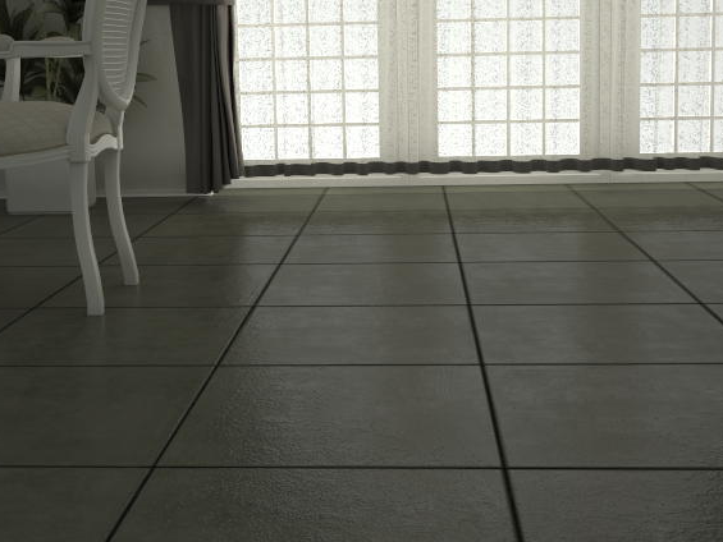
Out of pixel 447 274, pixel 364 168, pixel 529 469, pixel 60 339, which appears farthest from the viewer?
pixel 364 168

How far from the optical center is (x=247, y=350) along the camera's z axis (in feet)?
8.68

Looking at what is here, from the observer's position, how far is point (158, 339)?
2765mm

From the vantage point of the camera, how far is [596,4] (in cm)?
551

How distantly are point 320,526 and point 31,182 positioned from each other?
11.9ft

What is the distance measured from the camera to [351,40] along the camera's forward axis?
5336mm

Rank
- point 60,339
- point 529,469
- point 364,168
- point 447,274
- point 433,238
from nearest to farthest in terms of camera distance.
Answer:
1. point 529,469
2. point 60,339
3. point 447,274
4. point 433,238
5. point 364,168

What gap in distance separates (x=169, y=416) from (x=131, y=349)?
53cm

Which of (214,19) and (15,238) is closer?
(15,238)

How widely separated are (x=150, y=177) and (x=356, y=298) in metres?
2.62

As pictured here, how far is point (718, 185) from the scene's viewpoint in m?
5.49

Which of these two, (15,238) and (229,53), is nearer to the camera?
(15,238)

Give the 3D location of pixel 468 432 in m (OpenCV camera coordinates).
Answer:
(0.19, 0.29, 2.07)

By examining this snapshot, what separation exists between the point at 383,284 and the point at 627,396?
121 centimetres

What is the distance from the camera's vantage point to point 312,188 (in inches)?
225

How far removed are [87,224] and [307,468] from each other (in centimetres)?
136

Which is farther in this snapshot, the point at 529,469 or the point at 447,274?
the point at 447,274

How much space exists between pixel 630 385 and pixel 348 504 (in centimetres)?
82

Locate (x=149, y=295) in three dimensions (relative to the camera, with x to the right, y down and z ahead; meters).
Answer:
(-0.61, 0.07, 3.26)

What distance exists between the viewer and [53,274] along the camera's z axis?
11.8 ft

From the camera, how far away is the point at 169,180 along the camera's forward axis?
5523mm

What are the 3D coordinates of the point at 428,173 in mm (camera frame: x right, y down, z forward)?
(337, -496, 5715)

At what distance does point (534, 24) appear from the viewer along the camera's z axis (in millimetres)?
5270
